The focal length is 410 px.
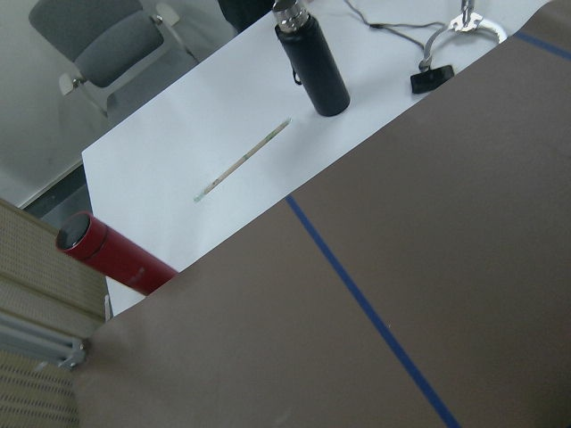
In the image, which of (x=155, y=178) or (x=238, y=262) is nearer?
(x=238, y=262)

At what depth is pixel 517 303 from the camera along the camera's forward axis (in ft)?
1.306

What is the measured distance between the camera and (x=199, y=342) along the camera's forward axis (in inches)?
20.82

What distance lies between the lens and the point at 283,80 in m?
0.912

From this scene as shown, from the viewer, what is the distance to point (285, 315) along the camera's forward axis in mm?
497

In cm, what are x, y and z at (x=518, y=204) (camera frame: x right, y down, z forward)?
(25.1, -1.2, 44.6)

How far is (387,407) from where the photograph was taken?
1.311 ft

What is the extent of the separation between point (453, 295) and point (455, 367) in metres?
0.072

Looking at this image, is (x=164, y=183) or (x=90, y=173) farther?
(x=90, y=173)

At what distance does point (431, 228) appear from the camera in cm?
47.5

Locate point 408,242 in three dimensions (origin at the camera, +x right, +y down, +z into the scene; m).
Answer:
(0.141, 0.031, 0.478)

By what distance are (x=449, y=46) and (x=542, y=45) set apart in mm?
233

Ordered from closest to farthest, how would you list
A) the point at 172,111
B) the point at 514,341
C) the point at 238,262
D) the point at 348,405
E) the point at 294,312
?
the point at 514,341, the point at 348,405, the point at 294,312, the point at 238,262, the point at 172,111

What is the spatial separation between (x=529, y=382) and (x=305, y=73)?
572 mm

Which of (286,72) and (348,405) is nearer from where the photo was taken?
(348,405)

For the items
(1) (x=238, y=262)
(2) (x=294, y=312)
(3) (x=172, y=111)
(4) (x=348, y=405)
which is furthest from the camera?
(3) (x=172, y=111)

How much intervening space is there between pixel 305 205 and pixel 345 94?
0.310 m

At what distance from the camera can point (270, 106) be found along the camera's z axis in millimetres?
881

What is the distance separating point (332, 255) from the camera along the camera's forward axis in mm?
512

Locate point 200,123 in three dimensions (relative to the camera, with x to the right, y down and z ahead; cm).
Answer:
(-19.8, -21.4, 96.1)

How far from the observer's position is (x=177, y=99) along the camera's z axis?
3.472ft

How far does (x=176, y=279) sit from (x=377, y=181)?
0.317 m

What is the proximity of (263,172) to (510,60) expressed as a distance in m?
0.434
